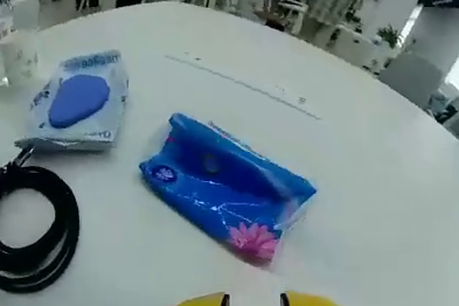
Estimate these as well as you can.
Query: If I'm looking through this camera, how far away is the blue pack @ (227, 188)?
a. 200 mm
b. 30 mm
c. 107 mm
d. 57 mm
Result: a.
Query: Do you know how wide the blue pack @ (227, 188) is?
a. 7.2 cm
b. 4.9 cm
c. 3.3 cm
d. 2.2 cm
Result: a.
